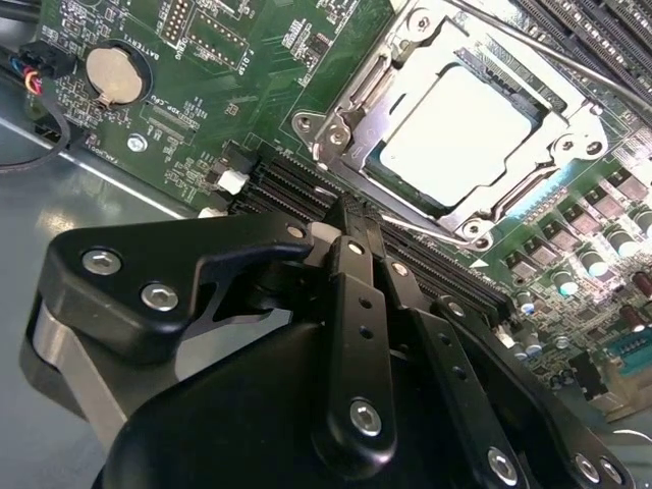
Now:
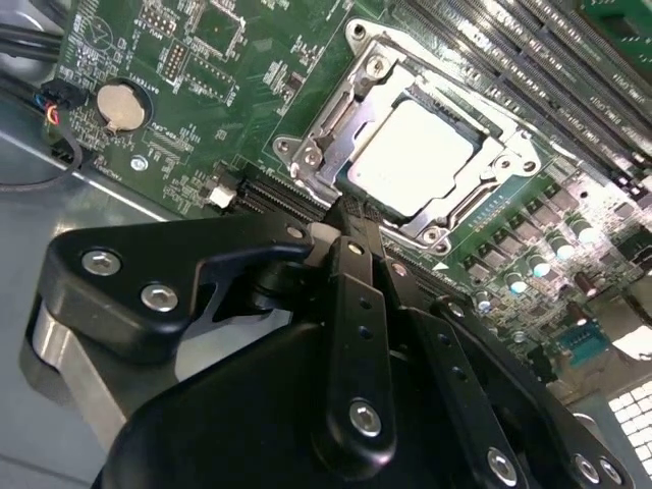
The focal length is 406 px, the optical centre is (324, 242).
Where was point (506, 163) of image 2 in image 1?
[569, 144]
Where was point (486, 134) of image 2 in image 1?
[548, 109]
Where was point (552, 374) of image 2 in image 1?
[601, 385]
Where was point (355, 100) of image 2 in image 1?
[392, 66]
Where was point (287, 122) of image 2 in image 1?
[310, 94]
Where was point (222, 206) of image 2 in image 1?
[233, 192]
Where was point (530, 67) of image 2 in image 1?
[610, 24]
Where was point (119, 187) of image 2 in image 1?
[114, 171]
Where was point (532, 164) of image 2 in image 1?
[598, 145]
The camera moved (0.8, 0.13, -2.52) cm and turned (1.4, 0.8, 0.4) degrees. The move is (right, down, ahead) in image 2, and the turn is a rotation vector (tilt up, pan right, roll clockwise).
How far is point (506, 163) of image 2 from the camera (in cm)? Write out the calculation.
In image 1: (569, 144)
Lens distortion: small
Without the rotation = (569, 144) rotated by (-1.4, -0.8, -0.4) degrees = (559, 154)
Shift in x = 559 − 506 = 53 px
Pixels from centre = 559 − 324 = 235 px
Depth = (focal length × move right − pixels from centre × move ahead) ÷ shift = (406 × 0.8 − 235 × (-2.52)) ÷ 53 = (324.8 − (-592.2)) ÷ 53 = 917 ÷ 53 = 17.3 cm
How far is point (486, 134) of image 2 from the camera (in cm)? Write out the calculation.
In image 1: (548, 109)
Lens distortion: small
Without the rotation = (548, 109) rotated by (-1.4, -0.8, -0.4) degrees = (538, 119)
Shift in x = 538 − 486 = 52 px
Pixels from centre = 538 − 324 = 214 px
Depth = (focal length × move right − pixels from centre × move ahead) ÷ shift = (406 × 0.8 − 214 × (-2.52)) ÷ 52 = (324.8 − (-539.28)) ÷ 52 = 864.08 ÷ 52 = 16.6 cm
